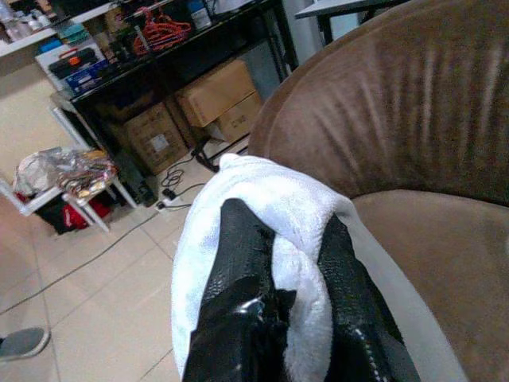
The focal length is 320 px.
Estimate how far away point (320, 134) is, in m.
0.699
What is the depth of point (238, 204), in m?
0.082
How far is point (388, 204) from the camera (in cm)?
70.7
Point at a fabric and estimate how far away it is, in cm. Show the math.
Pixel: (400, 107)
Endpoints: (378, 16), (378, 190)
Size in pixels = 190 - 16 = 174 px
Actual size ≈ 37.6 cm
Distance from the camera = focal length × actual size / size in pixels = 320 × 37.6 / 174 = 69.1 cm
